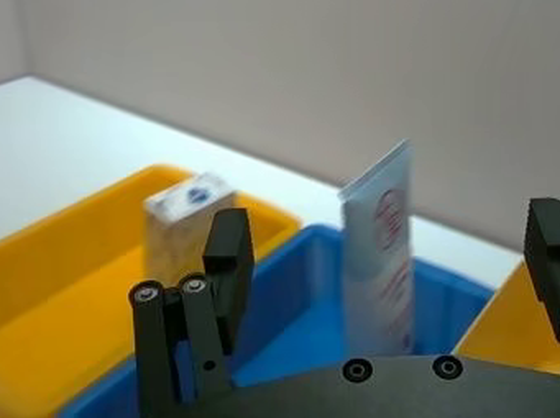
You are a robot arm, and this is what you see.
Quick check: how far is point (298, 266) from point (28, 45), in metres?
=> 0.647 m
How much greater is the camera distance to point (345, 107) than to point (325, 402), in metres?
=> 0.533 m
depth of point (105, 413)
[metres]
=> 0.368 m
So how far is point (105, 413) from point (480, 53), in metres?
=> 0.389 m
